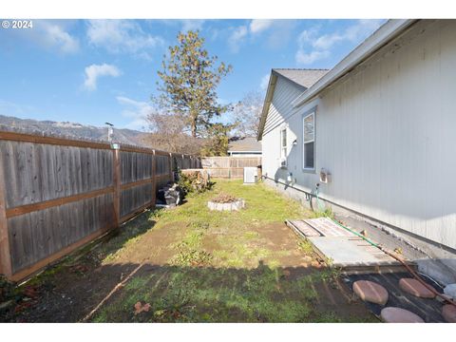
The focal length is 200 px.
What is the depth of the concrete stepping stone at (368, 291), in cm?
223.4
